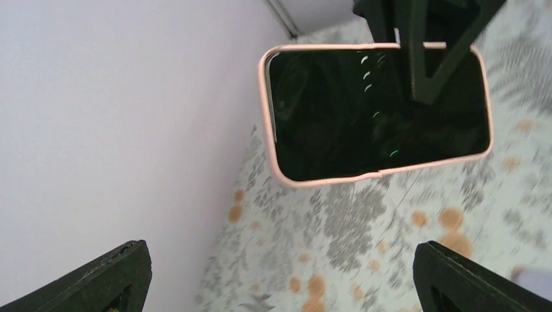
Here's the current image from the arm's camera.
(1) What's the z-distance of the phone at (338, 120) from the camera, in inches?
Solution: It's roughly 6.0 inches from the lens.
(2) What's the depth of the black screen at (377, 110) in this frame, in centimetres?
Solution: About 15.9 centimetres from the camera.
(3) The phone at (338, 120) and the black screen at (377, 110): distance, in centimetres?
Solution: Somewhere around 2.5 centimetres.
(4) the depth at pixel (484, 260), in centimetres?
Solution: Pixel (484, 260) sits about 33.8 centimetres away.
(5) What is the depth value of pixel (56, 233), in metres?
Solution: Pixel (56, 233) sits about 0.393 metres away.
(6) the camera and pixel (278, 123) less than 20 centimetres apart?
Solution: Yes.
